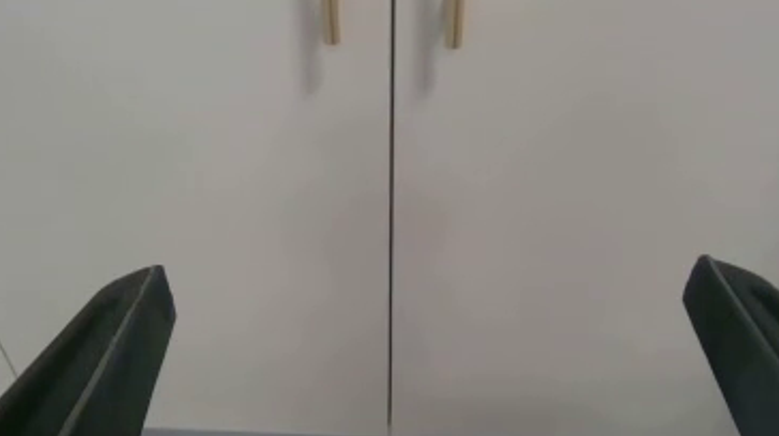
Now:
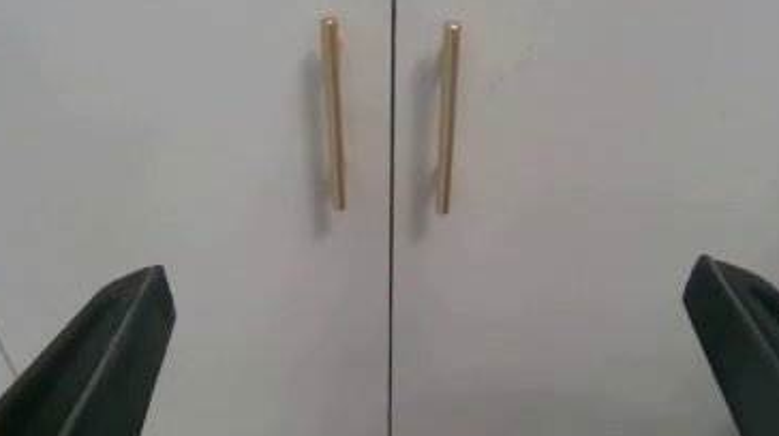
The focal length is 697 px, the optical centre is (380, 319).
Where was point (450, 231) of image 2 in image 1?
[461, 82]
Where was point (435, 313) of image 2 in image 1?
[443, 193]
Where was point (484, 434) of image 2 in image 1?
[497, 351]
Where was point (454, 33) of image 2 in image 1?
out of view
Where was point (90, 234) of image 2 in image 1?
[45, 92]
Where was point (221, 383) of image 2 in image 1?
[200, 287]
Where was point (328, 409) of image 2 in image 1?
[321, 319]
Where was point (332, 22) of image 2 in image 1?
out of view
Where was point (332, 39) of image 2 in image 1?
out of view
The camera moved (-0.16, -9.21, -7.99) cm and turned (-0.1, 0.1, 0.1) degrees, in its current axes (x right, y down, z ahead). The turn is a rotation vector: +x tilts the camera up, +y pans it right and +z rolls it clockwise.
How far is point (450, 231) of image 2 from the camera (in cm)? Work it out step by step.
Same point in image 1: (461, 82)
Lens distortion: small
With the camera's turn undone = (461, 82) rotated by (0.1, -0.1, -0.1) degrees = (459, 81)
Disparity in y = 81 − 231 = -150 px
Pixels from centre = 81 − 319 = -238 px
Depth = (focal length × move down − pixels from centre × move ahead) ÷ disparity = (697 × (-9.21) − (-238) × (-7.99)) ÷ (-150) = (-6419.37 − 1901.62) ÷ (-150) = -8320.99 ÷ (-150) = 55.5 cm
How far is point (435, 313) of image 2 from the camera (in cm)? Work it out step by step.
Same point in image 1: (443, 193)
Lens distortion: small
With the camera's turn undone = (443, 193) rotated by (0.1, -0.1, -0.1) degrees = (442, 192)
Disparity in y = 192 − 313 = -121 px
Pixels from centre = 192 − 319 = -127 px
Depth = (focal length × move down − pixels from centre × move ahead) ÷ disparity = (697 × (-9.21) − (-127) × (-7.99)) ÷ (-121) = (-6419.37 − 1014.73) ÷ (-121) = -7434.1 ÷ (-121) = 61.4 cm
